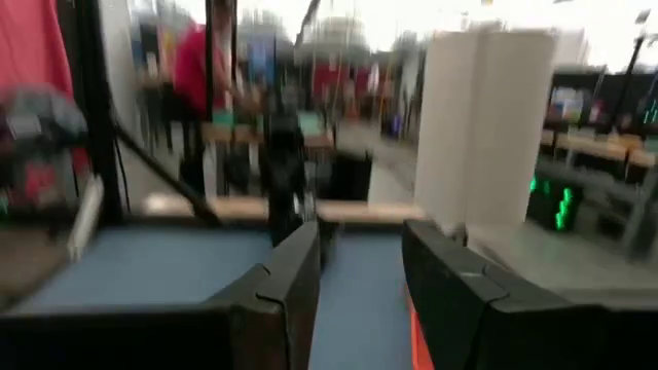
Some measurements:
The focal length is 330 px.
From the viewpoint of this photo, point column 404, row 326 is 476 millimetres away.
The estimated distance from point column 404, row 326 to point column 24, row 49 is 1513 millimetres.
Between point column 458, row 272 and point column 343, row 121, the one that comes first in depth is point column 458, row 272.
